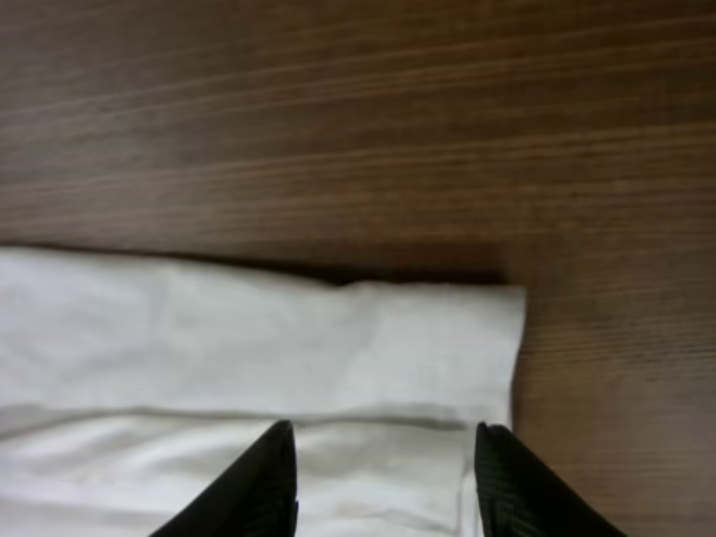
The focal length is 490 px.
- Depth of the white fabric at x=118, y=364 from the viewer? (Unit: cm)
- The white fabric sits about 19.1 cm away.
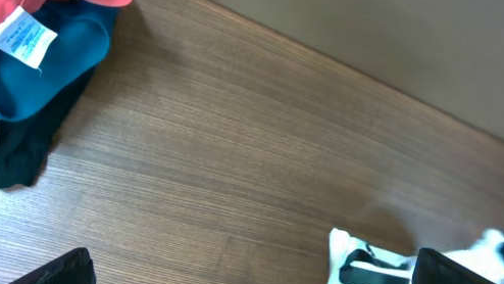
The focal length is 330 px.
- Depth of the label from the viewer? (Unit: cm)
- The label sits about 24.8 cm away.
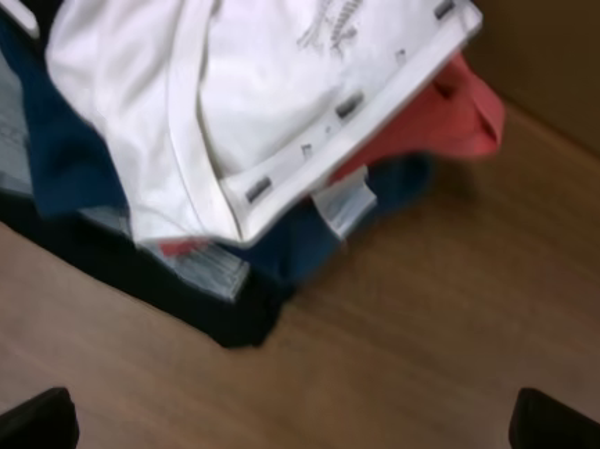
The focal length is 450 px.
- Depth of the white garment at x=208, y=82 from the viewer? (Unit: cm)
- The white garment sits about 19.8 cm away.
